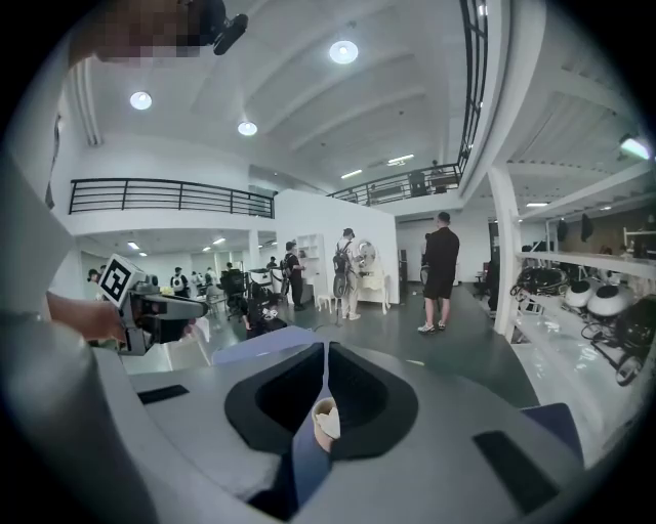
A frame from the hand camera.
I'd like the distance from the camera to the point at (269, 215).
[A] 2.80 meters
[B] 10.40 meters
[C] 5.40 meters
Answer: C
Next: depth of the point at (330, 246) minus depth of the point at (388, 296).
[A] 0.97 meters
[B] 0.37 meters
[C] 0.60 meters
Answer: C
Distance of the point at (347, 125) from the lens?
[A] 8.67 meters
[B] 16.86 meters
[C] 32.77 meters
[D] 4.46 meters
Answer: D
